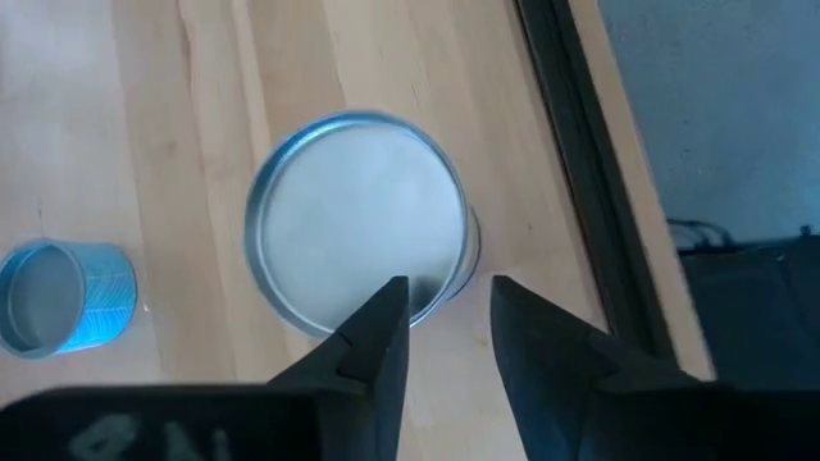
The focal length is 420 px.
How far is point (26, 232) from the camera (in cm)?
27.4
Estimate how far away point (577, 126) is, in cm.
19.3
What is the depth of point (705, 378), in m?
0.17
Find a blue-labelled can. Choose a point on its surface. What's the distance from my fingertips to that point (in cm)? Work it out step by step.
Where the fingertips would meet: at (450, 298), depth ≈ 10.9 cm
Blue-labelled can: at (67, 279), depth ≈ 23.1 cm
Ahead = object depth − fingertip depth = 23.1 − 10.9 = 12.2 cm
Right of the fingertips ≈ -20.2 cm
Down from the fingertips ≈ 1.1 cm
Distance = √(ahead² + right² + down²) = √(12.2² + (-20.2)² + 1.1²) = 23.6 cm
